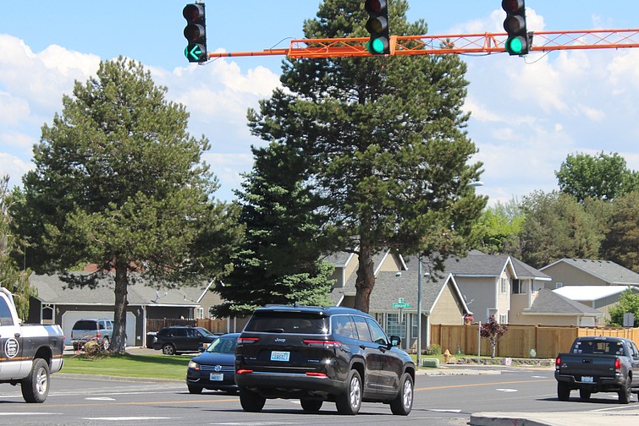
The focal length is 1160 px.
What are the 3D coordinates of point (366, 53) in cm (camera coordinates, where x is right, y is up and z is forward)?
(87, 298, 2160)

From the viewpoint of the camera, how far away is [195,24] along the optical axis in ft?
70.4

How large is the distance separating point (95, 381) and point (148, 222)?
62.6 ft

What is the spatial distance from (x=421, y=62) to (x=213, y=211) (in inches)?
488

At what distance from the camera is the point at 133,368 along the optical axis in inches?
1803

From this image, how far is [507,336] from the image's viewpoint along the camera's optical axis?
74331 millimetres

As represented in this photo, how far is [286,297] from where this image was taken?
188 ft

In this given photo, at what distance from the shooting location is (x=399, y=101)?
50847mm

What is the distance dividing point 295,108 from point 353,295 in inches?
1179

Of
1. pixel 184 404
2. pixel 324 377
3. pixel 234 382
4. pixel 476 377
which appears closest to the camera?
pixel 324 377

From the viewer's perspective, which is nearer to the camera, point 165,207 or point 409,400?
point 409,400

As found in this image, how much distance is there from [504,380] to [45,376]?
2829 cm

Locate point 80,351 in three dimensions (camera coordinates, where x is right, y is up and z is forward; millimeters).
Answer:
(-11886, -6894, 58157)

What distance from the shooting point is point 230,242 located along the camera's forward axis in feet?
183

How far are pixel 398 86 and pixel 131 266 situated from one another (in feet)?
53.4

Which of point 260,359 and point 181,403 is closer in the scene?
point 260,359

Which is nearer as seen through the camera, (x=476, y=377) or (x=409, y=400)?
(x=409, y=400)

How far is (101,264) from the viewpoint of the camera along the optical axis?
56.3m

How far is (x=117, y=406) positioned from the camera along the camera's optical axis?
21472mm

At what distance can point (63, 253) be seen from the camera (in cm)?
5465

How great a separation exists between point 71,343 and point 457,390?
119 feet

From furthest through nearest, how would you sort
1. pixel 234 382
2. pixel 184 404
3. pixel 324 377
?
1. pixel 234 382
2. pixel 184 404
3. pixel 324 377

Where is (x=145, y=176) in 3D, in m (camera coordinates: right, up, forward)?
(-8.34, 1.77, 55.98)
